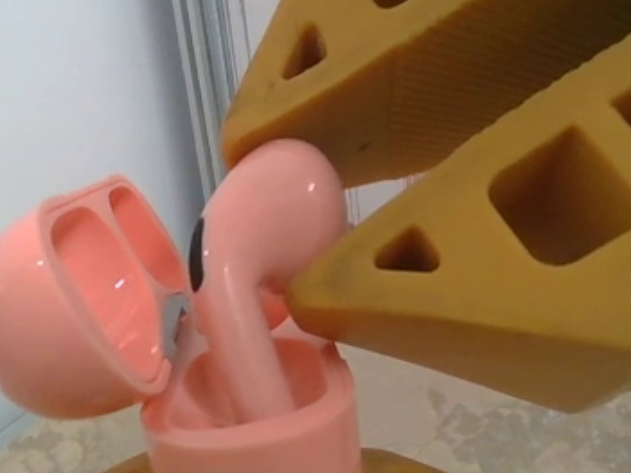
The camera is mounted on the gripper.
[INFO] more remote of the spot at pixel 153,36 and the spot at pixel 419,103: the spot at pixel 153,36
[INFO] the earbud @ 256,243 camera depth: 69 mm
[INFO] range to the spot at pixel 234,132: 76 mm
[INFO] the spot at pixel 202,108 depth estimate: 846 mm
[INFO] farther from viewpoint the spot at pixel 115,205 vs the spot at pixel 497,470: the spot at pixel 497,470
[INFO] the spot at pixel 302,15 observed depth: 76 mm
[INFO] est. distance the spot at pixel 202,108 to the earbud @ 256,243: 804 mm
